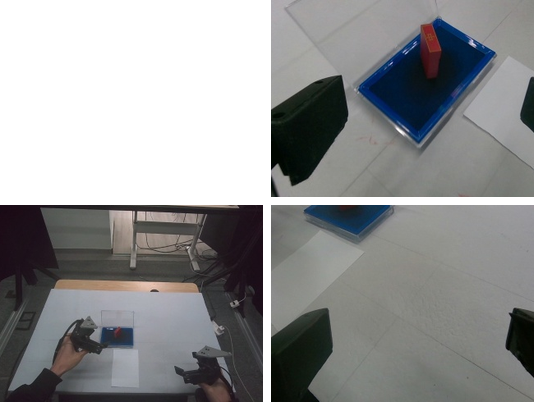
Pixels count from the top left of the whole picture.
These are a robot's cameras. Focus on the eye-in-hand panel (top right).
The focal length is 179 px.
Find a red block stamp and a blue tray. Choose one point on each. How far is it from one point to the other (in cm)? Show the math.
Red block stamp: pixel (430, 51), depth ≈ 14.6 cm
Blue tray: pixel (478, 74), depth ≈ 18.9 cm
Difference across the image ≈ 5.4 cm
Depth difference = 18.9 − 14.6 = 4.3 cm
Distance = √(difference across the image² + depth difference²) = √(5.4² + 4.3²) = 6.9 cm
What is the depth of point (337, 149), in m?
0.167
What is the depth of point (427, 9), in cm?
25.0
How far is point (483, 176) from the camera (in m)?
0.159
